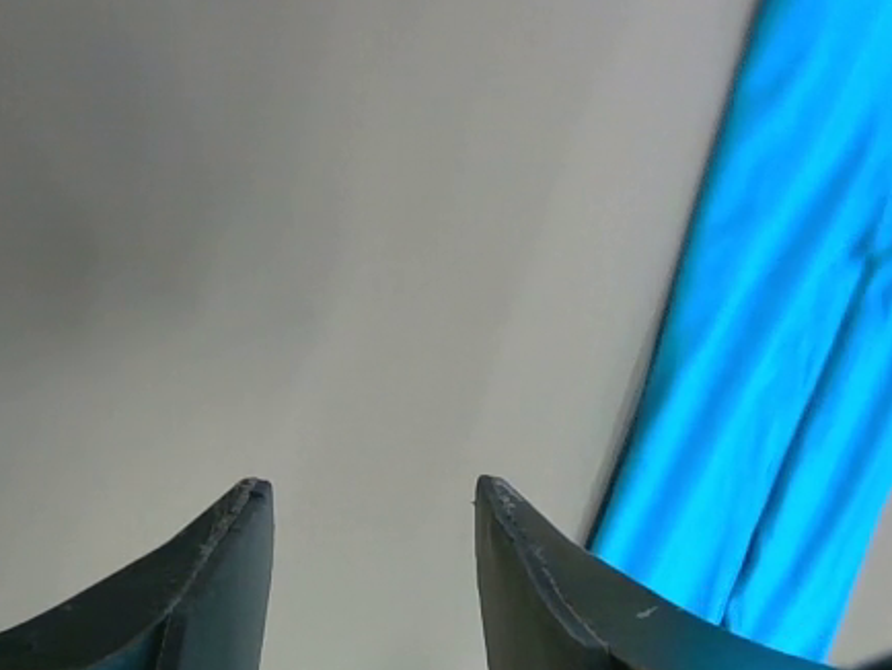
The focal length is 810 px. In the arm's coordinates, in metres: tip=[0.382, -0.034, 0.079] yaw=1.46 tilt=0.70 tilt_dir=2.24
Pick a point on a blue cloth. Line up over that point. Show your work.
Blue cloth: at (851, 227)
Spot straight below the gripper: (245, 388)
Offset right in the picture ≈ 0.220 m
Offset up in the picture ≈ 0.019 m
Picture right, in the arm's axes = (cos(yaw), sin(yaw)) = (cos(1.46), sin(1.46)) = (0.111, 0.994)
Picture up, in the arm's axes = (-sin(yaw), cos(yaw)) = (-0.994, 0.111)
Move = offset right × picture right + offset up × picture up = 0.220 × (0.111, 0.994) + 0.019 × (-0.994, 0.111) = (0.006, 0.221) m
Goal = tip + move = (0.382, -0.034) + (0.006, 0.221) = (0.388, 0.187) m
Distance to move = √(0.006² + 0.221²) = 0.221 m
Lined up before the move (within 0.02 m)? 0.221 ≥ 0.02, so no
